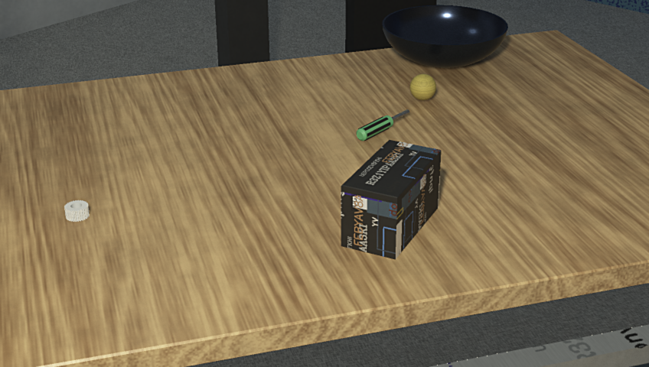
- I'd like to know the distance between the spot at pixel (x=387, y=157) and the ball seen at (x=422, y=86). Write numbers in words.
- thirty-four centimetres
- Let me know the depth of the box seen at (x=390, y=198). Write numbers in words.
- one hundred seven centimetres
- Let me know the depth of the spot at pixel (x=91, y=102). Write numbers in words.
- one hundred forty-nine centimetres
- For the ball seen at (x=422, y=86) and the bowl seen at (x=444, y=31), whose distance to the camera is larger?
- the bowl
